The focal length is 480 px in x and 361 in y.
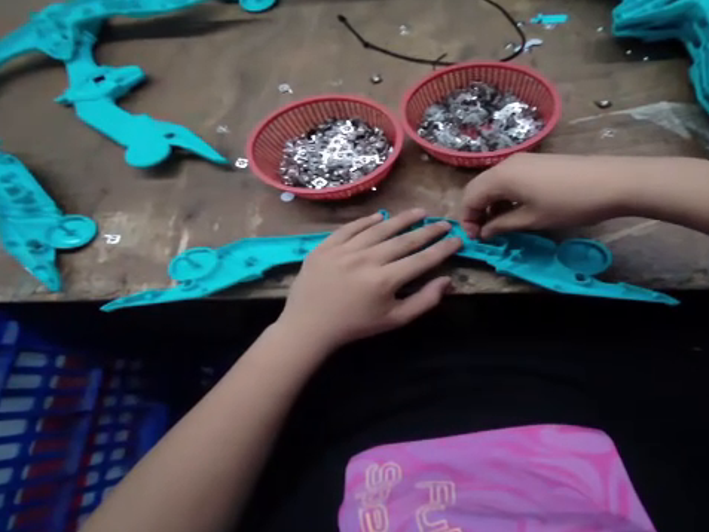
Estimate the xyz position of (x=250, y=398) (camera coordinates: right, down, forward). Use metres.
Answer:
(-0.068, 0.119, 0.341)

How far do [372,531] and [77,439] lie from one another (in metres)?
0.445

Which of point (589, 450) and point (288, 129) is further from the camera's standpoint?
point (288, 129)

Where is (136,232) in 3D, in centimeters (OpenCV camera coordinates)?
(-19.9, -4.2, 48.0)

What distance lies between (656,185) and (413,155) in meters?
0.239

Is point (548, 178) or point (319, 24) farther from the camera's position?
point (319, 24)

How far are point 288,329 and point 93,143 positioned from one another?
1.196ft

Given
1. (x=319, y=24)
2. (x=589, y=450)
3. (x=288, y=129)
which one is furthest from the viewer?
(x=319, y=24)

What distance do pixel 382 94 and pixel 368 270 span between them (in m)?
0.272

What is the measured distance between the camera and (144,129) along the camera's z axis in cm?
50.9

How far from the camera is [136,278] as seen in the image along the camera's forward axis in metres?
0.457

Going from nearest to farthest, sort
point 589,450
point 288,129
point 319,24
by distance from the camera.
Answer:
point 589,450 < point 288,129 < point 319,24

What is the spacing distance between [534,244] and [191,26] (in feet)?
1.713

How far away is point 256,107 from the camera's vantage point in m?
0.514

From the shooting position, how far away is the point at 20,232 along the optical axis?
1.598 feet

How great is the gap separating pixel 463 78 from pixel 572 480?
442 millimetres

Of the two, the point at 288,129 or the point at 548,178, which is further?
the point at 288,129

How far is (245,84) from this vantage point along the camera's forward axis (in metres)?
0.531

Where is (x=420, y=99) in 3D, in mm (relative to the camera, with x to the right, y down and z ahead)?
(65, -212, 453)

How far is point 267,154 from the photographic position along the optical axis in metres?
0.471

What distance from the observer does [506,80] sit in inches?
17.02

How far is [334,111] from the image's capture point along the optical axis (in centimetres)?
46.4

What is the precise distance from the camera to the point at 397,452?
12.67 inches
